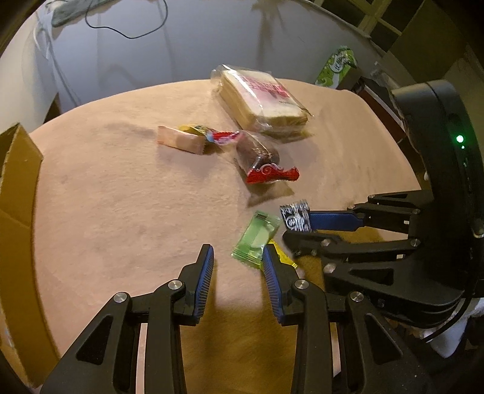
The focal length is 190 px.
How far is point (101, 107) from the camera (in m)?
0.168
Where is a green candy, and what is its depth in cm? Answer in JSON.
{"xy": [256, 239], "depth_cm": 15.1}
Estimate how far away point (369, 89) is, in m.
0.637
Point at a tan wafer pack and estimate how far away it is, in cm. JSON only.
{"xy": [180, 141], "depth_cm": 16.3}
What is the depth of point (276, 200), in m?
0.176
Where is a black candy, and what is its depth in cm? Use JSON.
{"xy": [295, 217], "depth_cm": 16.5}
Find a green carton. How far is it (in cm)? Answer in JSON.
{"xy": [336, 65], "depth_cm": 58.9}
